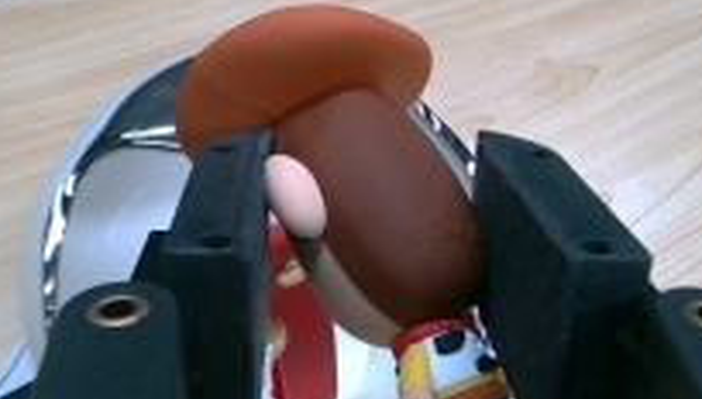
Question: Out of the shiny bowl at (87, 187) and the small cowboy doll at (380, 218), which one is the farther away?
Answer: the shiny bowl

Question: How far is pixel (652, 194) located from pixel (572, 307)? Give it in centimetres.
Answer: 28 centimetres

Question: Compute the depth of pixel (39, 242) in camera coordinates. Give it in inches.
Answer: 7 inches

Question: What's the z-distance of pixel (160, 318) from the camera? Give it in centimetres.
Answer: 7 centimetres

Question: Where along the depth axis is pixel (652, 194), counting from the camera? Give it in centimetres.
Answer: 34 centimetres

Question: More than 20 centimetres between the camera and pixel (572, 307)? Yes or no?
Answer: no

